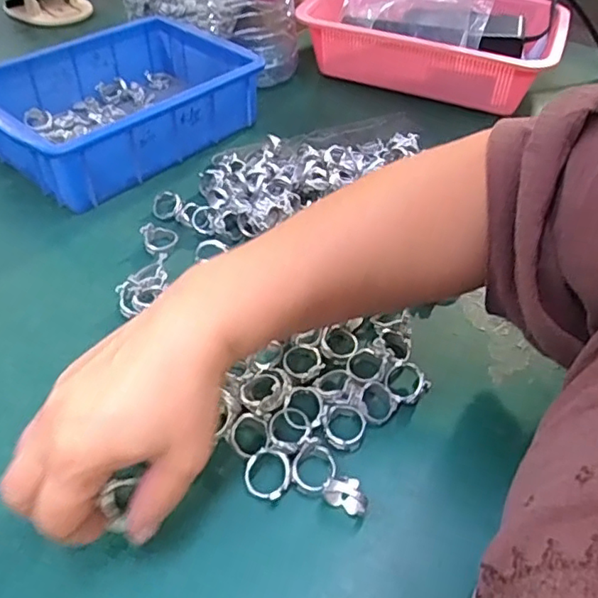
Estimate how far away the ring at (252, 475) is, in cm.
31.2
